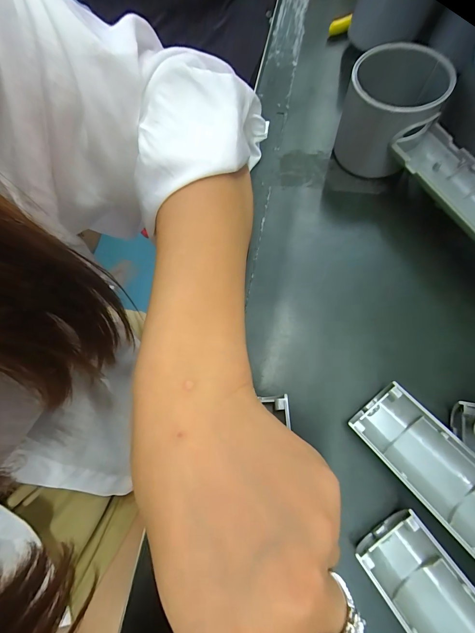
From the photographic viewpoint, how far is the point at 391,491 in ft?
0.481

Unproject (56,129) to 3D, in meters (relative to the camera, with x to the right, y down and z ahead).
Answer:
(-0.088, -0.091, 0.139)

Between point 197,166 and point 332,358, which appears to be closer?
point 197,166

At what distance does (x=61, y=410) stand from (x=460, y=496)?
300mm

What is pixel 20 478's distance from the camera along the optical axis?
0.242 metres

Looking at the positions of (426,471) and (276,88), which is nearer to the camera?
(426,471)

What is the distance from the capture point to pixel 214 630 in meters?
0.075

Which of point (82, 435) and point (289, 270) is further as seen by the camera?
point (82, 435)

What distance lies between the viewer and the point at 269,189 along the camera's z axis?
0.693ft

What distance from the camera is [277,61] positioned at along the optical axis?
0.247 meters

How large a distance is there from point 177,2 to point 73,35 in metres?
0.509

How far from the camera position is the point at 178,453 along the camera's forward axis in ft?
0.323

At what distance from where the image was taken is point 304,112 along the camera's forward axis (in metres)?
0.235

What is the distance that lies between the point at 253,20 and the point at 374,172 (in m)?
0.483

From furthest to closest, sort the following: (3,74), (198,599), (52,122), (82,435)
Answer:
(82,435), (52,122), (3,74), (198,599)

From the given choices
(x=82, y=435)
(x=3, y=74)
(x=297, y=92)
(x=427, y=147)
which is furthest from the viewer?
(x=82, y=435)

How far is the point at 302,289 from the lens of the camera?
0.229m

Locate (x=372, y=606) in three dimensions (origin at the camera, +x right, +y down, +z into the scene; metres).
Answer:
(0.063, 0.135, 0.133)

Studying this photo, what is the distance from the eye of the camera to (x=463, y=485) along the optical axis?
134 millimetres

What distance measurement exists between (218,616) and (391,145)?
232 mm

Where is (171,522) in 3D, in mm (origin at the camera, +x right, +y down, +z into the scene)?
(-21, 64, 90)

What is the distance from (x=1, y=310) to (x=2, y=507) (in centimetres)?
21.8

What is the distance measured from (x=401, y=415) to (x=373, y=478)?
1.46 inches
